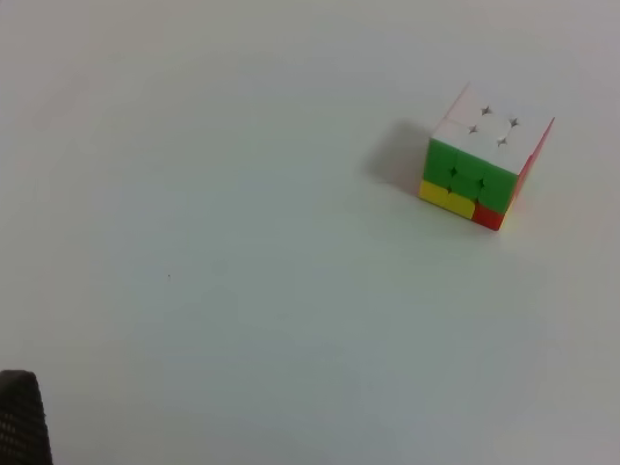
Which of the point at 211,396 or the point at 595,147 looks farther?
the point at 595,147

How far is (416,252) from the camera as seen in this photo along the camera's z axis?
422mm

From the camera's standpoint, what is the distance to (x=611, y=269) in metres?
0.42

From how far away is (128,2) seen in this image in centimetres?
54.6

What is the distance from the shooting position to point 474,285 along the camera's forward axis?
40.9cm

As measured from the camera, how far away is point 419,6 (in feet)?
1.79

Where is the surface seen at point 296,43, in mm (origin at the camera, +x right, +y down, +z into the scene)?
(-10, -138, 522)

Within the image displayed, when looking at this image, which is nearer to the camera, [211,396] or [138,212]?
[211,396]

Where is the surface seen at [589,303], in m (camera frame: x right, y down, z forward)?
(0.158, 0.040, 0.403)

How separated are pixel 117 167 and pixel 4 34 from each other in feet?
0.52

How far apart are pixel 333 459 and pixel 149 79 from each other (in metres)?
0.29

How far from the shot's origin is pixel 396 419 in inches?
14.32

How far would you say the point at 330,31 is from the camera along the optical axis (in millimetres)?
530

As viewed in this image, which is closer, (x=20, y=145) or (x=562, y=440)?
(x=562, y=440)

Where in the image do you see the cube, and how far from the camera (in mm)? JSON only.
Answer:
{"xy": [484, 158], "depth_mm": 392}

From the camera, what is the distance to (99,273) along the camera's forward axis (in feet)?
1.35

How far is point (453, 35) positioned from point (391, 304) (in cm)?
23.3

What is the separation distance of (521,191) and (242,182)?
0.579 feet
